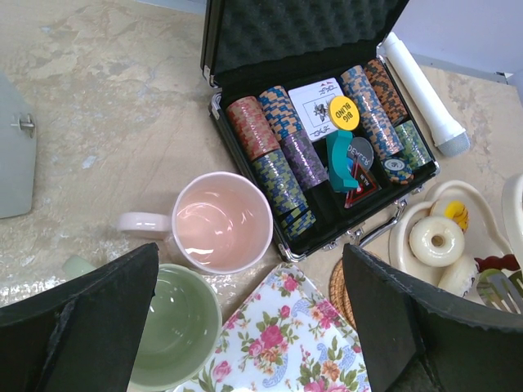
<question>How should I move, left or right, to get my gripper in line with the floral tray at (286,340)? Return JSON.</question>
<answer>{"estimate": "right"}</answer>
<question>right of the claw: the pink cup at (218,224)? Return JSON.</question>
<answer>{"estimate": false}</answer>
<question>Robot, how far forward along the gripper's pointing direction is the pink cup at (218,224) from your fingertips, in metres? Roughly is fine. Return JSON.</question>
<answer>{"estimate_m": 0.13}</answer>
